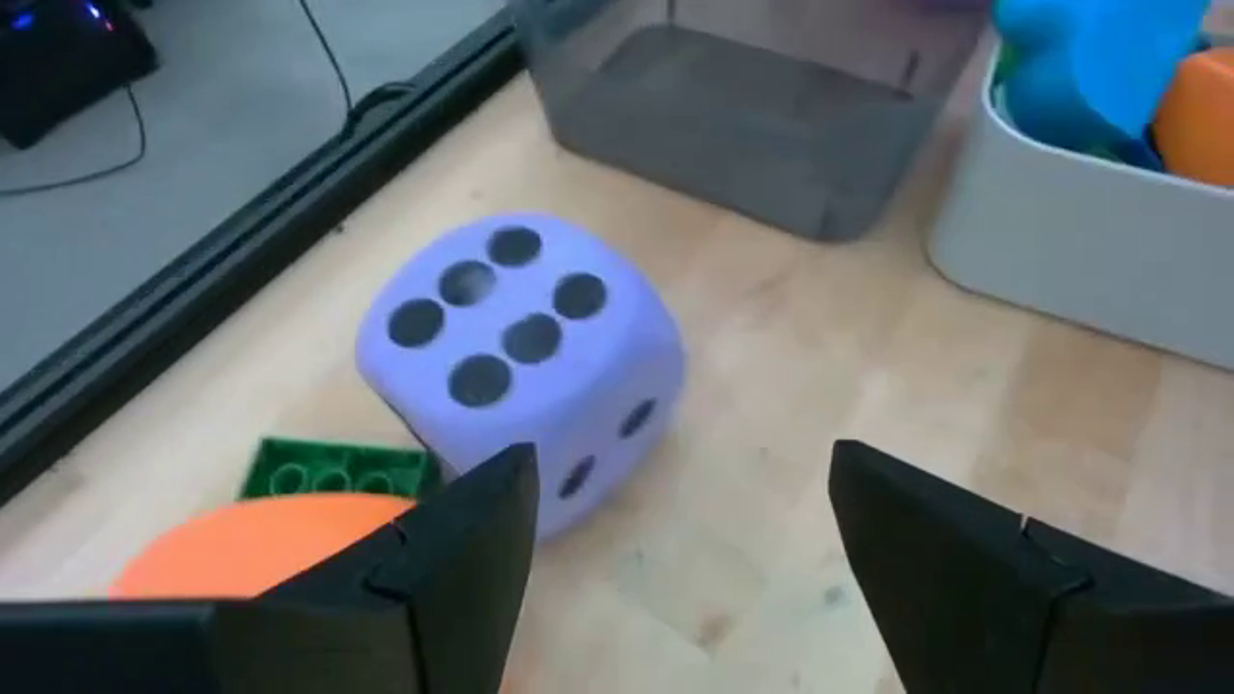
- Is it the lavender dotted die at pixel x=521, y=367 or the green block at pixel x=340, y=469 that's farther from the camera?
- That would be the green block.
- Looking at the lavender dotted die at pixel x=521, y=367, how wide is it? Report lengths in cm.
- Roughly 10.2 cm.
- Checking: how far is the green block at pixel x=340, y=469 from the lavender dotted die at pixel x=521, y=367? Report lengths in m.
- Around 0.085 m, point to point.
